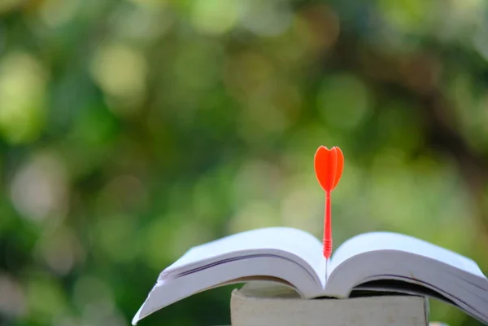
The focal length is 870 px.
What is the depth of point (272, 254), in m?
0.577
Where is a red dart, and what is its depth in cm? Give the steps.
Pixel: (328, 183)
Edges: (327, 259), (328, 149)
Size in the image = √((328 - 327)² + (259 - 149)²) = 110 px
True size ≈ 7.8 cm
Depth = focal length · true size / size in the image = 870 · 7.8 / 110 = 61.7 cm
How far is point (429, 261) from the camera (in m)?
0.572
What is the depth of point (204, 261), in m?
0.581
